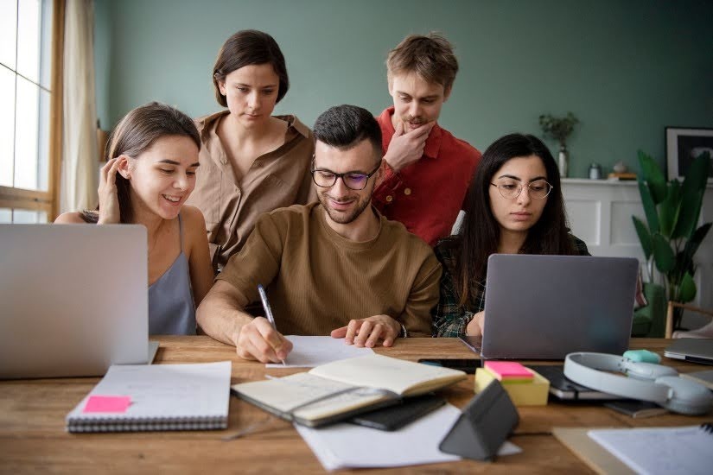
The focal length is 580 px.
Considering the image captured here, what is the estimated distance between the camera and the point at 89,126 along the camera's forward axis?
441 centimetres

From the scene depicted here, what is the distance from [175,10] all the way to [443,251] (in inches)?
160

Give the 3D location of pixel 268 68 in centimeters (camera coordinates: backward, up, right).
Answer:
(-216, 63, -33)

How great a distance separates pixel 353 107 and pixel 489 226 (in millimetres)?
572

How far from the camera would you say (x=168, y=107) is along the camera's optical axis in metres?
1.77

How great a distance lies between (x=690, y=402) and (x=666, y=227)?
4520 millimetres

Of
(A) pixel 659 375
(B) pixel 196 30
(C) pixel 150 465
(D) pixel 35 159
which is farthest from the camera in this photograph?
(B) pixel 196 30

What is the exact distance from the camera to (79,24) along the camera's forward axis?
4.32m

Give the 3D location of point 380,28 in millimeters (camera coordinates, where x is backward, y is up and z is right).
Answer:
(-5281, 1893, 219)

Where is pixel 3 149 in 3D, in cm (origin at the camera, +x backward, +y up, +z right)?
(-352, 53, -213)

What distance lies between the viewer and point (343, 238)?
5.88 feet

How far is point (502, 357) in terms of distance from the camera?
50.3 inches

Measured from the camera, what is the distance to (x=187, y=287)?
177cm

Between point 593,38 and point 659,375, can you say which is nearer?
point 659,375

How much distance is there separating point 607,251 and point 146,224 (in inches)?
186

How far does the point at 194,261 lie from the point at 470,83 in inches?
163

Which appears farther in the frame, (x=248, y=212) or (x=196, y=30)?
(x=196, y=30)

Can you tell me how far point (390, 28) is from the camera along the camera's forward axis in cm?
529

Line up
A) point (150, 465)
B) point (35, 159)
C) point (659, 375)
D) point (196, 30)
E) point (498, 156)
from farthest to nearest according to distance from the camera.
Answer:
point (196, 30) > point (35, 159) > point (498, 156) > point (659, 375) > point (150, 465)

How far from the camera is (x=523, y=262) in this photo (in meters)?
1.19

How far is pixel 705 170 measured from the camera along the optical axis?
4848mm

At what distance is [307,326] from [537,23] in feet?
15.5
